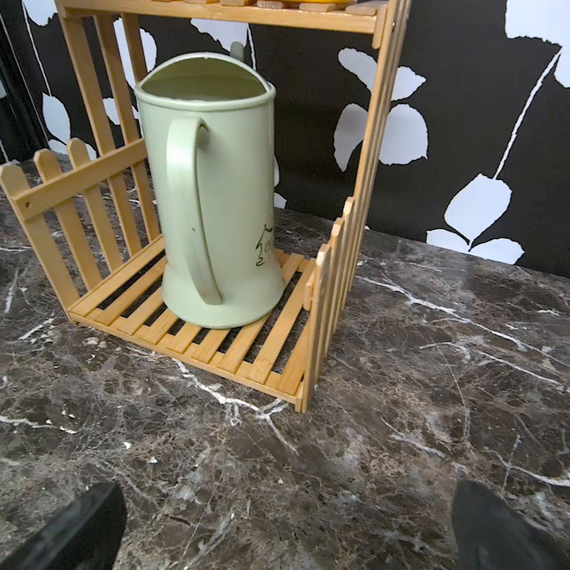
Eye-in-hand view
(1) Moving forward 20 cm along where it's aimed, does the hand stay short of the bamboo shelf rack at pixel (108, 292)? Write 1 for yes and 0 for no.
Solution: 1
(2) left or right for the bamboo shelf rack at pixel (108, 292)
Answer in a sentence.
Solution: The lateral correction needed for the bamboo shelf rack at pixel (108, 292) is to the left.
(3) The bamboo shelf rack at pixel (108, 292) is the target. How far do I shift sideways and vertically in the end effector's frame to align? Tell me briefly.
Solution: Move the gripper 21.3 cm left and 8.4 cm down.
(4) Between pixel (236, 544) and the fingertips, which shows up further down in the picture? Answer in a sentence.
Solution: Pixel (236, 544) is further down in the picture.
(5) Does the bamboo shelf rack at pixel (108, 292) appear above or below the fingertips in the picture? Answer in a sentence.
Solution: In the picture, the bamboo shelf rack at pixel (108, 292) is above the fingertips.
